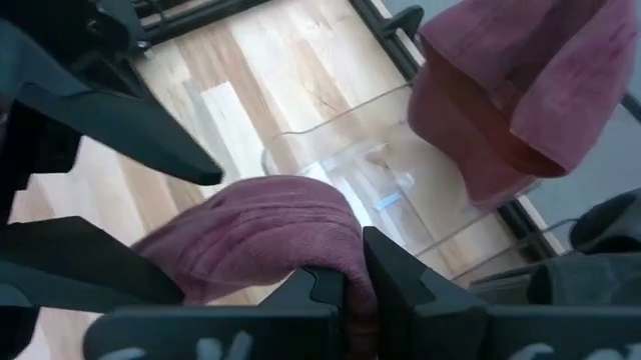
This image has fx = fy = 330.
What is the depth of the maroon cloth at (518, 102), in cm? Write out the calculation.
Physical span ≈ 18.5 cm
Edge pixels: (411, 102), (618, 102)
Apparent span = 618 - 411 = 207 px
Distance from the camera = focal length × physical span / apparent span = 330 × 18.5 / 207 = 29.5 cm
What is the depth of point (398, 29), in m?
0.47
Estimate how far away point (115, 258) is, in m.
0.10
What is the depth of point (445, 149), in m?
0.42
